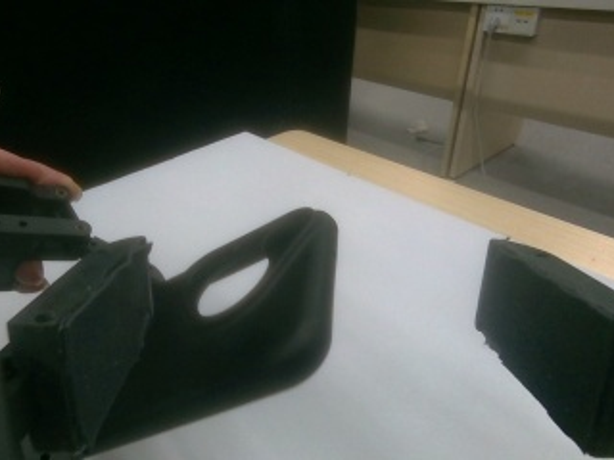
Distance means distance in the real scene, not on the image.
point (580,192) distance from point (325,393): 182.0 centimeters
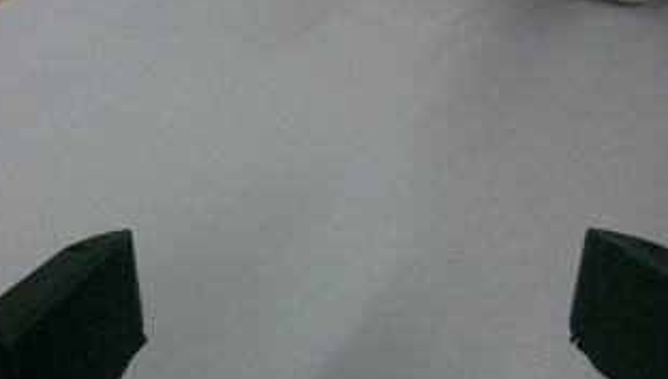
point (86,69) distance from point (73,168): 8.3 centimeters
